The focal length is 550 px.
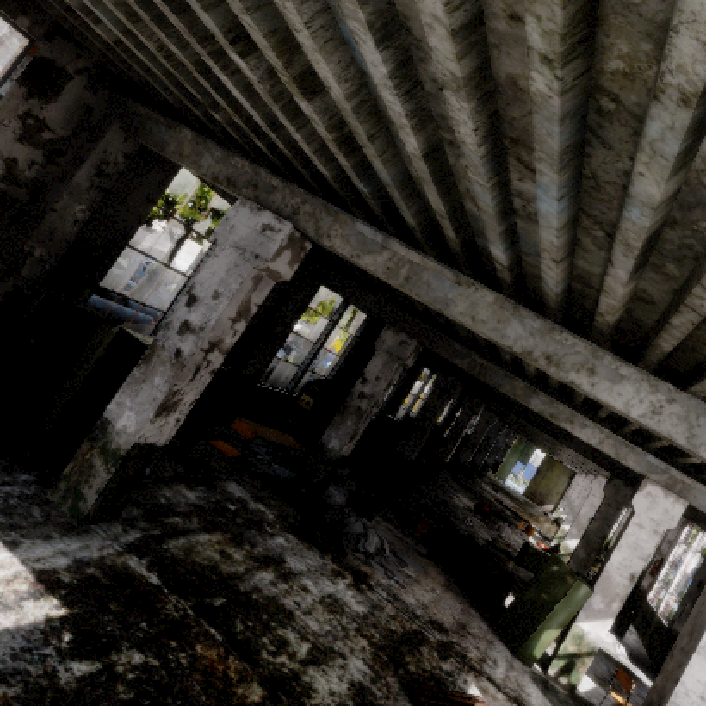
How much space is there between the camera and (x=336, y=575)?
349 inches

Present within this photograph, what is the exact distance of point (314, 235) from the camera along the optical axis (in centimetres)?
629

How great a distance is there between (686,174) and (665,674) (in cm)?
432

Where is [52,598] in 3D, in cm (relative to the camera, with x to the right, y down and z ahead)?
(-248, 205, 521)

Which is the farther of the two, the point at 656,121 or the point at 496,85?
the point at 496,85

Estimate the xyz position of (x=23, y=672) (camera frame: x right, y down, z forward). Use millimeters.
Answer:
(-2256, 2215, 4375)

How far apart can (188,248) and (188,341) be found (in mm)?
36262

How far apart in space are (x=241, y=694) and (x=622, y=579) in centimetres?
727

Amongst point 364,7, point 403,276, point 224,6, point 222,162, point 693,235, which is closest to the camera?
point 364,7

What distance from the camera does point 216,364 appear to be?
6785mm

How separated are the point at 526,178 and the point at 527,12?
1.64 metres

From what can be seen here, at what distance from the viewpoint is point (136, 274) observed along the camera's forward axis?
29769 mm

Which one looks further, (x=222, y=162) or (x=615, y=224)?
(x=222, y=162)

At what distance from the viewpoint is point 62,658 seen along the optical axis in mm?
4664

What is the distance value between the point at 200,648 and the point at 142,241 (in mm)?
35236

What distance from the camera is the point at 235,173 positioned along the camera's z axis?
6760mm

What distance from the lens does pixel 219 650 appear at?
5720 mm

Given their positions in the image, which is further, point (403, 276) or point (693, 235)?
point (403, 276)

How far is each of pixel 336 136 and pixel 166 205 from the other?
1163cm

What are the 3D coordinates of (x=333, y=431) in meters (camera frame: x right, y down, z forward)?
(-0.33, 1.62, 12.04)

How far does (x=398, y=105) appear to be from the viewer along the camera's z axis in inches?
126

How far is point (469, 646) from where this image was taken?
9.09 metres

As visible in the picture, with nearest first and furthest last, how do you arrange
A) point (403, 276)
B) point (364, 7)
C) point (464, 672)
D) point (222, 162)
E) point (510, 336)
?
point (364, 7)
point (510, 336)
point (403, 276)
point (222, 162)
point (464, 672)
